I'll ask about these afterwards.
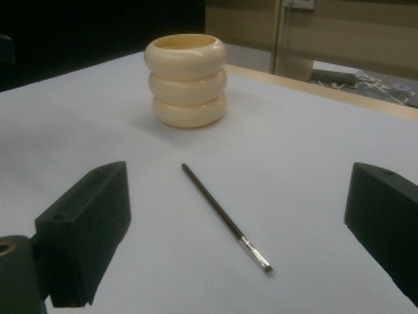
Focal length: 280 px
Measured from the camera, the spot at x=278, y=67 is 194.8 centimeters away.
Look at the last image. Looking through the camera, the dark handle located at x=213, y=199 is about 26.3 centimeters away.
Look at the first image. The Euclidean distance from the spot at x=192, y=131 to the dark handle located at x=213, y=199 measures 13.3 centimeters.
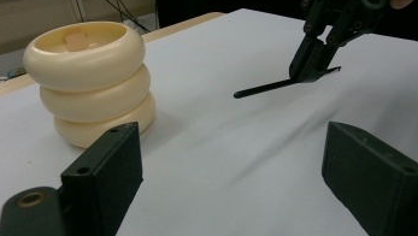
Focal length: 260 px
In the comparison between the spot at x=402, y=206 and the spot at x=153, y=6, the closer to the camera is the spot at x=402, y=206.
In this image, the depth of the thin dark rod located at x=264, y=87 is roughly 23.2 centimeters.
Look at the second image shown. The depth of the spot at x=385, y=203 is 7.0 centimeters.
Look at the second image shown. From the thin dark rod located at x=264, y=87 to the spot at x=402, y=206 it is 17.3 centimeters.
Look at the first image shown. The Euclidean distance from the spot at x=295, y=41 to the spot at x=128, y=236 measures 186.3 centimeters.
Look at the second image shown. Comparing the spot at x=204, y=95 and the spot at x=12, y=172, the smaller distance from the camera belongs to the spot at x=12, y=172.
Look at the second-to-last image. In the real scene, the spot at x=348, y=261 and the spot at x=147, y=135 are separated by 26.4 centimeters, point to point.
